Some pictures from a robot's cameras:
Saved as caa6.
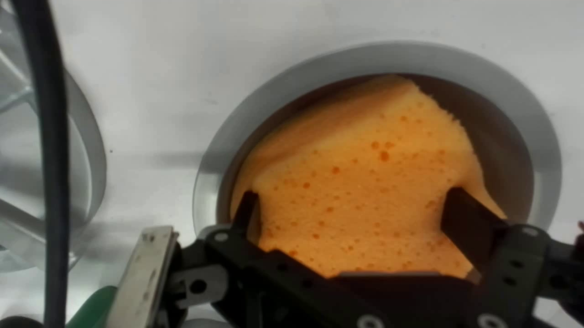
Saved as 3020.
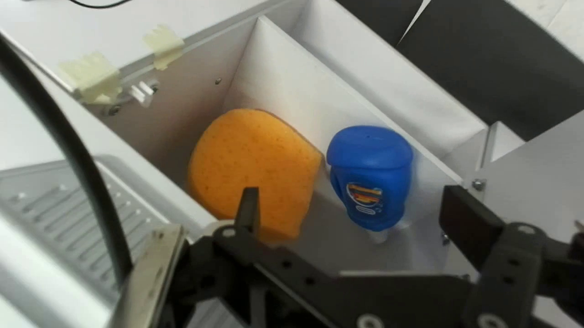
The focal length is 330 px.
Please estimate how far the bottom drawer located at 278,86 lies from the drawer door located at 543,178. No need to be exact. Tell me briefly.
roughly 222 mm

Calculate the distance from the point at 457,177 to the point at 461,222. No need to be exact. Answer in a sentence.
I'd say 166 mm.

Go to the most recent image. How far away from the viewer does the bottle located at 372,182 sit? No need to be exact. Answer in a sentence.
The depth is 262 mm.

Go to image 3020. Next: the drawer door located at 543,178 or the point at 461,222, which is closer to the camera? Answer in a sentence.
The closer one is the point at 461,222.

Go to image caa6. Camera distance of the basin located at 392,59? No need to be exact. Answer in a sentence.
That's 123 mm.

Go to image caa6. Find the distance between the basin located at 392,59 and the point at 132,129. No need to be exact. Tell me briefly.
107 mm

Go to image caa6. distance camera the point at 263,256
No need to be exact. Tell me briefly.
Roughly 94 mm.

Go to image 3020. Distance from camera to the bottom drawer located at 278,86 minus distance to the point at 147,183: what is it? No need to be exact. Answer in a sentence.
The bottom drawer located at 278,86 is 170 mm farther back.

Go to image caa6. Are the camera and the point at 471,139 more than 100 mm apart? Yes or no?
yes

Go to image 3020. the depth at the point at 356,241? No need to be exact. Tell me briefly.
368 mm, roughly.

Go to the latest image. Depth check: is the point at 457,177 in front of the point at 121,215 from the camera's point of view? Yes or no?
no

